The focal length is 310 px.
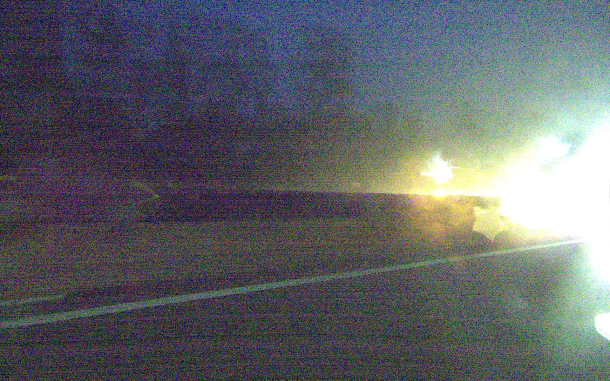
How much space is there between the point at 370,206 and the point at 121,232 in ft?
21.0

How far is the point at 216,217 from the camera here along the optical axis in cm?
605

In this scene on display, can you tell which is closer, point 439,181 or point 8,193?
point 8,193

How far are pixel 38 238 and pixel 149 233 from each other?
1.45 m

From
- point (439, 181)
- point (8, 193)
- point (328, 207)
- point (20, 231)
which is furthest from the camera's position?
point (439, 181)

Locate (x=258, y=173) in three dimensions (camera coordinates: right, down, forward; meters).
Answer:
(-7.23, -2.73, 45.96)

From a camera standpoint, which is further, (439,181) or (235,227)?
(439,181)

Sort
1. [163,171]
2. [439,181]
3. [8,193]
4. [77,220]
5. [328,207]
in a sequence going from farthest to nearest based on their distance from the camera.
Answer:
[163,171]
[439,181]
[328,207]
[8,193]
[77,220]

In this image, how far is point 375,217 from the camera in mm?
8039

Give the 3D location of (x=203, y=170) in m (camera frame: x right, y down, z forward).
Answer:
(-14.31, -2.90, 43.04)

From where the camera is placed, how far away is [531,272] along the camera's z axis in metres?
6.21

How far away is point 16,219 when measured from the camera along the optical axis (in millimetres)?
4811

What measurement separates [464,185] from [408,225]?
32.1 m

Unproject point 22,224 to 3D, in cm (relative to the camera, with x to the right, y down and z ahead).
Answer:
(-411, 44, 450)

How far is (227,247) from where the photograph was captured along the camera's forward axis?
19.7 feet

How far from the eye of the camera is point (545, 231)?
12733mm

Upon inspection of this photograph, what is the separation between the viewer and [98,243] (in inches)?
194

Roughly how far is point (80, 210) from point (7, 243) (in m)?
1.27

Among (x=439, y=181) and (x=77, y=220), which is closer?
(x=77, y=220)

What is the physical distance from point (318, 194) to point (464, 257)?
4254mm

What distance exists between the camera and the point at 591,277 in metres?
5.86

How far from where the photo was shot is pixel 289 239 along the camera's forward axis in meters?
6.68

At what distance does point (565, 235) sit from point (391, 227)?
26.3 feet
